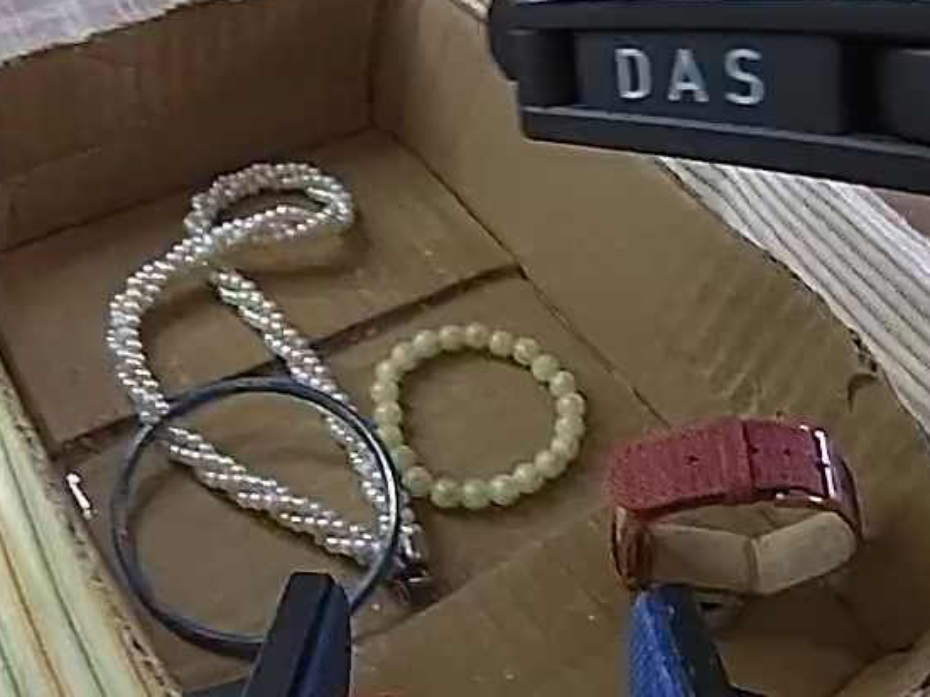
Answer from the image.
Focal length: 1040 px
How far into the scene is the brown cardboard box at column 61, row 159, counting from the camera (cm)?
approx. 28.8 cm
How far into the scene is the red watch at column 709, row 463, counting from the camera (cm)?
approx. 21.3 cm
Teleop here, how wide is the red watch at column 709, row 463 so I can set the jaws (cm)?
approx. 5.3 cm
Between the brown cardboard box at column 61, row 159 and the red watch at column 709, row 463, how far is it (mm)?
approx. 204 mm
